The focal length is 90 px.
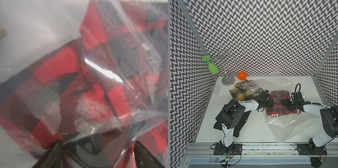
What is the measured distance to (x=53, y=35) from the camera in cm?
10.3

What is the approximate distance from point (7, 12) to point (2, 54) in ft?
0.124

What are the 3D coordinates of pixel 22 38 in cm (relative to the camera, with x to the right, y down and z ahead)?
(-5.9, -4.1, 9.5)

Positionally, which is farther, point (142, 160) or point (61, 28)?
point (61, 28)

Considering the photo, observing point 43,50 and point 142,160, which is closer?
point 142,160

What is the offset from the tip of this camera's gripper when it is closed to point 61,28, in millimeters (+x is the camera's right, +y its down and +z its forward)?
(-30, -109, 11)

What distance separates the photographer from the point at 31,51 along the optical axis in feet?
0.316

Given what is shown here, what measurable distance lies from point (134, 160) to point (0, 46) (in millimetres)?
162

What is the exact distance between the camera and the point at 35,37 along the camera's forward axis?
9.8 cm

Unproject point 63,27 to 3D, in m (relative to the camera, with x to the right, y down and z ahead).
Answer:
(-0.022, -0.057, 0.104)

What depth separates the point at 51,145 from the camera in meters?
0.091

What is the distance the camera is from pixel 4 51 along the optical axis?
0.292ft

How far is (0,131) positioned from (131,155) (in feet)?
0.418

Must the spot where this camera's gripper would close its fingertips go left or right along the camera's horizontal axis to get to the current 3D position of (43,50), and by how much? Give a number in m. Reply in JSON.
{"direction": "left", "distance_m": 0.047}

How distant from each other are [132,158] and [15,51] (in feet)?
0.494

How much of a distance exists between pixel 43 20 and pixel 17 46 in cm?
3.6

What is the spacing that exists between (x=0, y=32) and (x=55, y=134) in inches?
3.97

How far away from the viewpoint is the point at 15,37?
3.66 inches

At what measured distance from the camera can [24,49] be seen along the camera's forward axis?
0.095 meters

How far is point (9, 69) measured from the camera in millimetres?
90

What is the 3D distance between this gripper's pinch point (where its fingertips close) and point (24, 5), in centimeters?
14.1

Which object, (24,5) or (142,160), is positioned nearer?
(142,160)

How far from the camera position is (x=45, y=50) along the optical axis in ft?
0.327

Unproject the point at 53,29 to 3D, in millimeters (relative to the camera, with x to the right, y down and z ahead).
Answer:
(-33, -54, 103)
